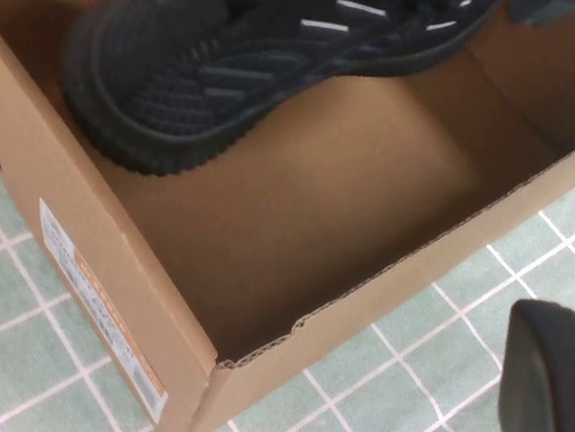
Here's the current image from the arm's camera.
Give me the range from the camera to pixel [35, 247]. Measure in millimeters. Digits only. 411
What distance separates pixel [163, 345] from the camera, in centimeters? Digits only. 29.8
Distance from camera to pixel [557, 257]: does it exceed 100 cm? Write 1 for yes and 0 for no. 0
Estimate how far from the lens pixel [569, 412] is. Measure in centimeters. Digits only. 8.1
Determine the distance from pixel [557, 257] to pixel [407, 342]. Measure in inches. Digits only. 4.3
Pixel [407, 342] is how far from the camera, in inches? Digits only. 16.7
